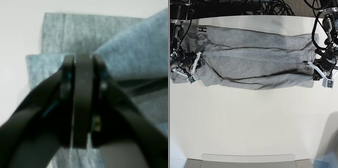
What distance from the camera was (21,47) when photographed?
0.232 m

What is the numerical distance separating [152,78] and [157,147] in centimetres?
13.8

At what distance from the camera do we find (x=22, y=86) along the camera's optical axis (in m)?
0.227

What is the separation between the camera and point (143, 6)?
9.23 inches

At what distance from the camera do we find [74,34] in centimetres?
21.7

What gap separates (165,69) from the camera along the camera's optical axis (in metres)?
0.198

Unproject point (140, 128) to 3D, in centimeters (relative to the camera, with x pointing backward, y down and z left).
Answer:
(-7.3, 1.5, -1.9)

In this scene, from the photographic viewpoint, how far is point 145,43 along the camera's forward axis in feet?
0.652

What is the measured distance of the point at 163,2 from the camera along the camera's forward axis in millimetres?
234

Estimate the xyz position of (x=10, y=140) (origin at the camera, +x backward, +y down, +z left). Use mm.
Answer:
(-67, 18, 23)

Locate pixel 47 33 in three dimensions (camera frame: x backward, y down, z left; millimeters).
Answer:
(-220, -52, 38)

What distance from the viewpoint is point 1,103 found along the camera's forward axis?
0.226 m

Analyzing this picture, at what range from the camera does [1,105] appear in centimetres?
22.6
